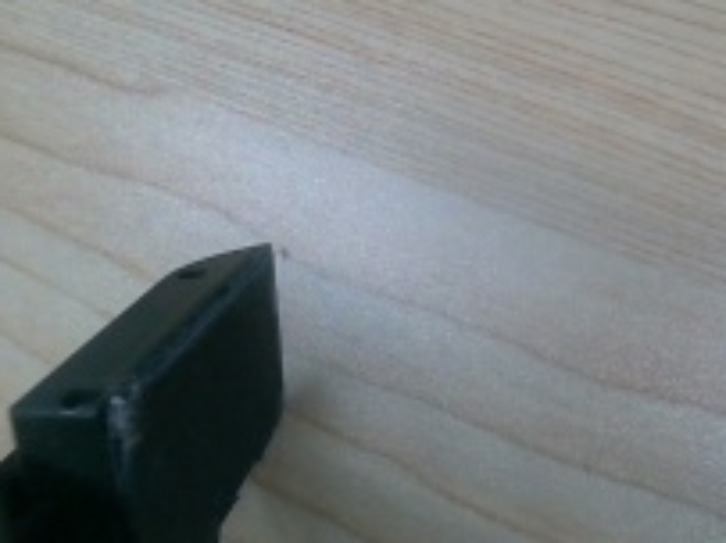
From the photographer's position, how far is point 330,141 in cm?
12.5

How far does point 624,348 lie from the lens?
0.101 m

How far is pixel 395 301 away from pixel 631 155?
0.043 metres

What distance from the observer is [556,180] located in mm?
115

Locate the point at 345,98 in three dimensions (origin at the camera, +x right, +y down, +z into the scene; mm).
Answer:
(-2, -28, 128)

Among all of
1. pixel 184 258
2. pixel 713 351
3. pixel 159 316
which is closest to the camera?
pixel 159 316

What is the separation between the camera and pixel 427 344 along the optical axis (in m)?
0.106

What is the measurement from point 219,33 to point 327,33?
0.060 feet

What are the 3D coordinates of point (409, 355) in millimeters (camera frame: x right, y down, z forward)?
(7, 11, 106)

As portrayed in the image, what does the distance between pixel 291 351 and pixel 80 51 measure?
69mm

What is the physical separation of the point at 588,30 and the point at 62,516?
4.13 inches

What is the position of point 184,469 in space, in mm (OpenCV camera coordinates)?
(-15, 18, 74)

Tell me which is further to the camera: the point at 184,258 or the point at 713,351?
the point at 184,258

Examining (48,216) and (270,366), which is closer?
(270,366)

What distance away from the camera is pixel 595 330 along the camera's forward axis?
4.05 inches

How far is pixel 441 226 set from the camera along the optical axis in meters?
0.114

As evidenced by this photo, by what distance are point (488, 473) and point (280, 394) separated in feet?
0.096

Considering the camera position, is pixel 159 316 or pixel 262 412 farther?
pixel 262 412

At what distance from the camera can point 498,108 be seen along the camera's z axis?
0.122 metres

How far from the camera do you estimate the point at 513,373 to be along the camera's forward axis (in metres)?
0.102

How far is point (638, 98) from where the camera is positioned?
0.391 ft

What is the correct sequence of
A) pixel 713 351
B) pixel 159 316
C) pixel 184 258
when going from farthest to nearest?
pixel 184 258 → pixel 713 351 → pixel 159 316
